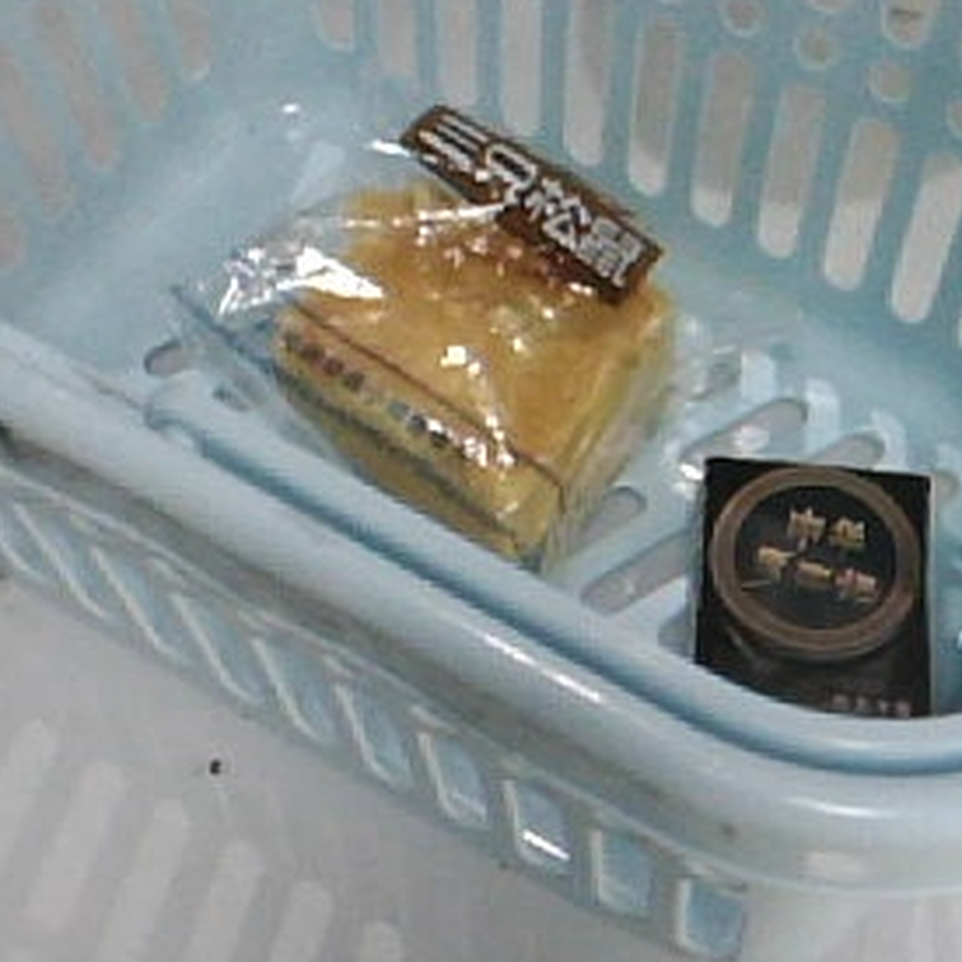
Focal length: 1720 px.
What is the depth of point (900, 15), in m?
0.369
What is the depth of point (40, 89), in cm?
41.1
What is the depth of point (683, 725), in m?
0.212
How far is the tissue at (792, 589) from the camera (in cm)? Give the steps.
Physical span ≈ 5.4 cm
Opposite edges: (694, 589), (928, 589)
Span in pixels = 928 − 694 = 234 px
Depth = focal length × physical span ÷ span in pixels = 1720 × 5.4 ÷ 234 = 39.7 cm
